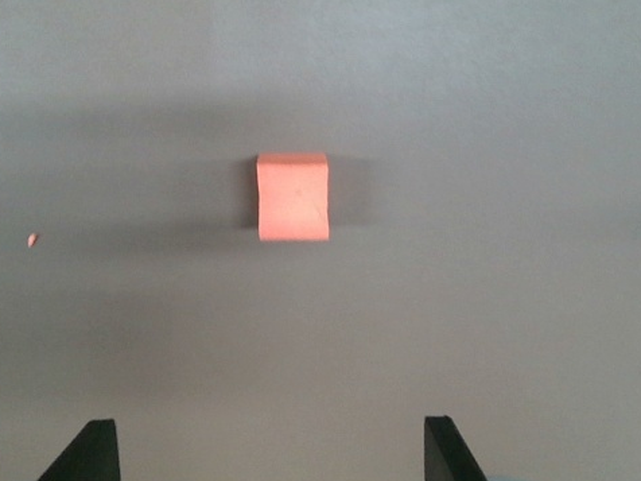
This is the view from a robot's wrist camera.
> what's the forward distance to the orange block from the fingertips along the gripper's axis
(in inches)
Roughly 10.4 inches ahead of the tips.
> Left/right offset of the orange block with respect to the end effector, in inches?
Approximately 0.1 inches right.
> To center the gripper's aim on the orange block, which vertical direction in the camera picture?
Up, in the image.
